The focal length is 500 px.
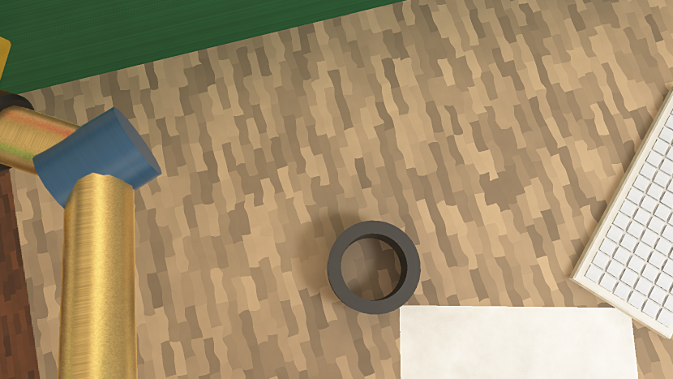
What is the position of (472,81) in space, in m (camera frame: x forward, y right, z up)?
(0.670, 0.182, 0.145)

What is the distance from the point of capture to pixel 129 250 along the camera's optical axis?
0.315 metres

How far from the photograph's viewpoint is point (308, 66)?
0.668m

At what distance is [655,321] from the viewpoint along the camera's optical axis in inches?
23.52

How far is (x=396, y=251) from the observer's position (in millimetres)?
613

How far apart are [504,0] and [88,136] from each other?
59.2 cm

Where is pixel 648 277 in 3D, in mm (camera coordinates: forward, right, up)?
(605, 375, -106)

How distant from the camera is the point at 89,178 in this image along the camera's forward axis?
0.315 metres

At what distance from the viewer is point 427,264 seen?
2.025ft

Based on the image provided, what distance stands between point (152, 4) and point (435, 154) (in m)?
0.383

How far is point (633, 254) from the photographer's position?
0.613 meters

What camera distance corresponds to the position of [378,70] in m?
0.670

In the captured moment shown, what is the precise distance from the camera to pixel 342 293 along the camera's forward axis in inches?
22.05

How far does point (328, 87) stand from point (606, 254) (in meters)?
0.405

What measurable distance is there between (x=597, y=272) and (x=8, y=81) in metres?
0.763

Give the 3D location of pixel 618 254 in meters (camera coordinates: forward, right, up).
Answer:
(0.610, 0.342, -0.079)

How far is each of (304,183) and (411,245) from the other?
6.23 inches
